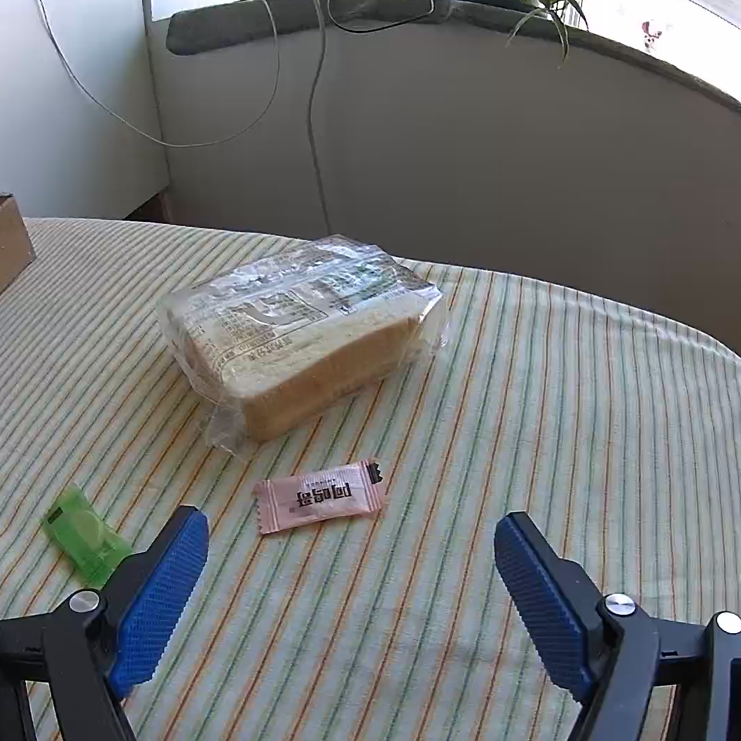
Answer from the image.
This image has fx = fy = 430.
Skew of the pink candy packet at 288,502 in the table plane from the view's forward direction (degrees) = 74
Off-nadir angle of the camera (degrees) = 42
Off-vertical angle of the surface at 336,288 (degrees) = 80
